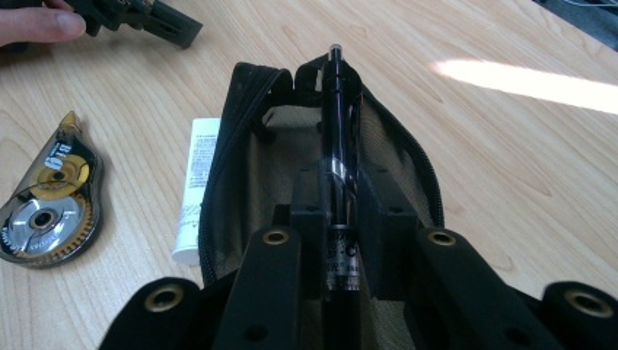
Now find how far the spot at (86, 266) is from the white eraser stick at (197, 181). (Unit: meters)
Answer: Straight line: 0.075 meters.
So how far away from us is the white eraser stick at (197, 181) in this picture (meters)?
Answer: 0.177 meters from the camera.
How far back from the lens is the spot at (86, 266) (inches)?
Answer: Somewhere near 6.8 inches.
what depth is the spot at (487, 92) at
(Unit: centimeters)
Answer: Roughly 25.7 centimeters.
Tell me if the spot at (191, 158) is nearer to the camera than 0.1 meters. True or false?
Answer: false
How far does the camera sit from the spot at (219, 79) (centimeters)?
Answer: Its depth is about 24.8 centimeters.
